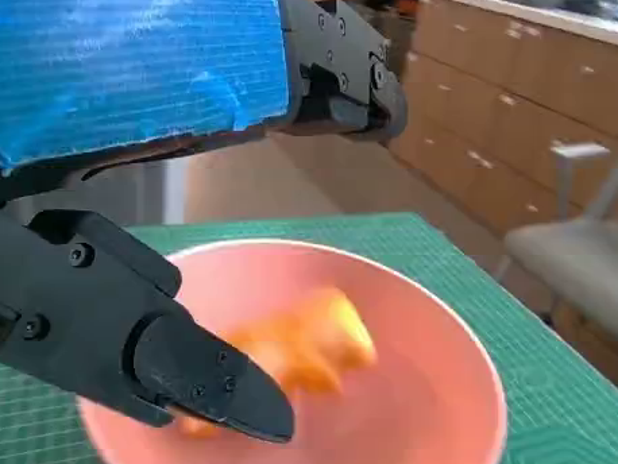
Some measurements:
the point at (497, 89) depth	6.4 feet
closer to camera (the point at (16, 432) vs the point at (472, 192))	the point at (16, 432)
direct distance the point at (479, 60)–the point at (109, 448)	6.8 feet
excess range of the point at (441, 87) relative to the point at (109, 448)	6.6 feet
viewer distance to the point at (482, 82)	6.6 feet
